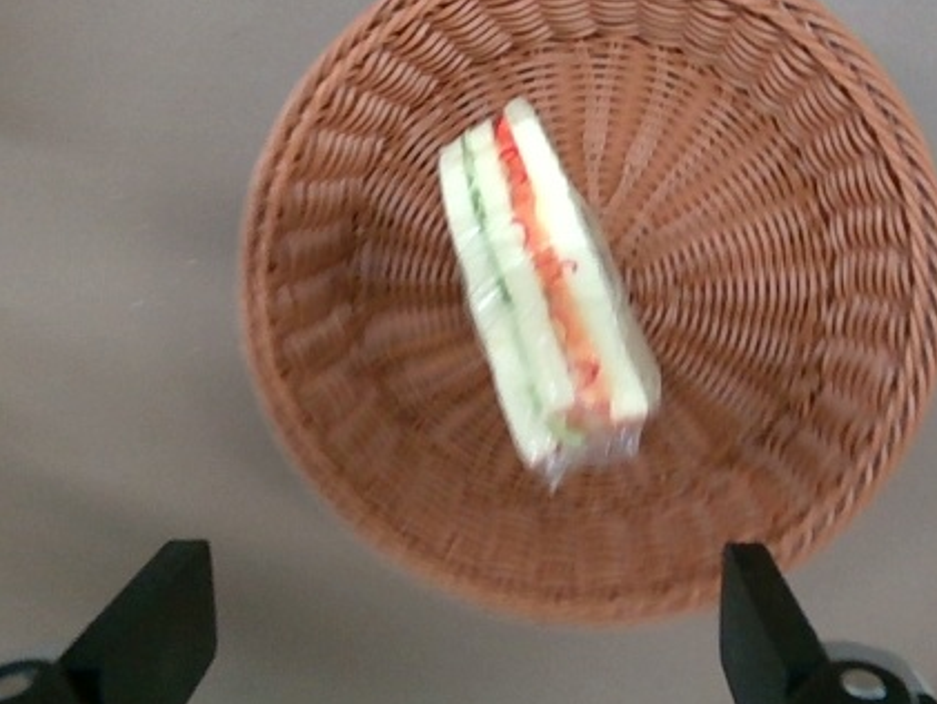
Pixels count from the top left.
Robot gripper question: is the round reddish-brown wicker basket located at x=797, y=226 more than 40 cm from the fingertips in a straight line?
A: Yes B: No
B
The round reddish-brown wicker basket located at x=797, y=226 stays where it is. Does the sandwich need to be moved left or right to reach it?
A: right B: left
A
